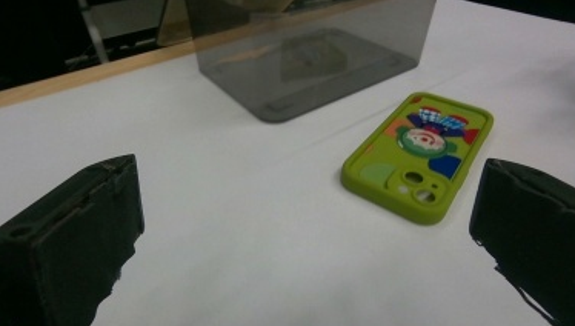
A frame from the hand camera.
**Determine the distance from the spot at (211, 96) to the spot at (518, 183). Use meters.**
0.314 m

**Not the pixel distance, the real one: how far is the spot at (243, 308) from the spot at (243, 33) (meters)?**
0.206 m

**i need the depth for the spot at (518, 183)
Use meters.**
0.074 m

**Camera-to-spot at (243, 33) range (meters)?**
0.270 m

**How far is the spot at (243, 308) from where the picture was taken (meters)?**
0.178 m

